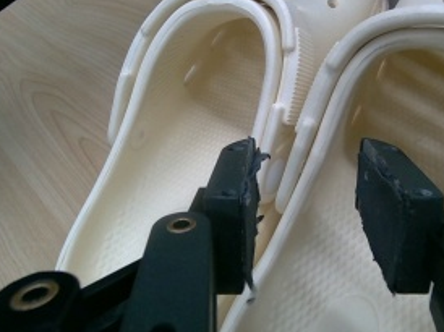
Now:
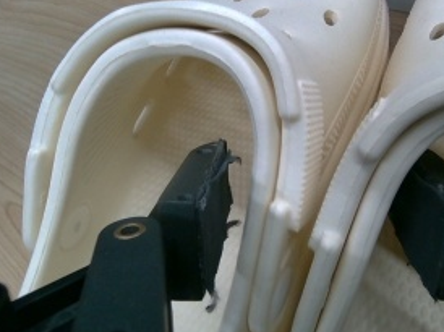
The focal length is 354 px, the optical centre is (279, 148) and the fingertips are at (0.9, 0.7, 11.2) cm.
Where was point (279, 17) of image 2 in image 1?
out of view
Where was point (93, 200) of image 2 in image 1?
[153, 119]
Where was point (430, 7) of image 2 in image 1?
out of view
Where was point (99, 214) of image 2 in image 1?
[155, 132]
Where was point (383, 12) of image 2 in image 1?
[382, 7]
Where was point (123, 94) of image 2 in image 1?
[183, 45]
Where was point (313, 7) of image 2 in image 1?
out of view
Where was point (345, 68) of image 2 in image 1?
[336, 34]
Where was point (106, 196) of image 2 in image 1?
[161, 121]
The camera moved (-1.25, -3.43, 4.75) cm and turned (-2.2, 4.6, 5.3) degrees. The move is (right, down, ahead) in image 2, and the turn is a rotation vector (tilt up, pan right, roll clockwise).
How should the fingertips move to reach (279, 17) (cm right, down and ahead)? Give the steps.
In image 1: out of view, so can't triangulate
Estimated depth ~ 12.3 cm
Right of the camera = (x - centre x) * depth / focal length = (279 - 279) * 12.3 / 354 = 0.0 cm
Down from the camera = (y - centre y) * depth / focal length = (17 - 148) * 12.3 / 354 = -4.6 cm
Offset = (right, down, depth) - fingertips = (0.0, -4.6, 12.3) - (0.9, 0.7, 11.2) = (-0.9, -5.3, 1.1) cm
Between the fingers? no
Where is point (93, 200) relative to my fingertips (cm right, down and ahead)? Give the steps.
In image 1: (153, 119)
Lens distortion: small
Corrected for the turn = (153, 119) rotated by (2.2, -4.6, -5.3) degrees = (117, 118)
Disparity in y = 118 - 200 = -82 px
Pixels from centre = 118 - 148 = -30 px
Depth = (focal length * move down - pixels from centre * move ahead) / disparity = (354 * (-3.43) - (-30) * 4.75) / (-82) = (-1214.22 - (-142.5)) / (-82) = -1071.72 / (-82) = 13.1 cm
Right of the camera = (x - centre x) * depth / focal length = (93 - 279) * 13.1 / 354 = -6.9 cm
Down from the camera = (y - centre y) * depth / focal length = (200 - 148) * 13.1 / 354 = 1.9 cm
Offset = (right, down, depth) - fingertips = (-6.9, 1.9, 13.1) - (0.9, 0.7, 11.2) = (-7.8, 1.2, 1.9) cm
Between the fingers? no
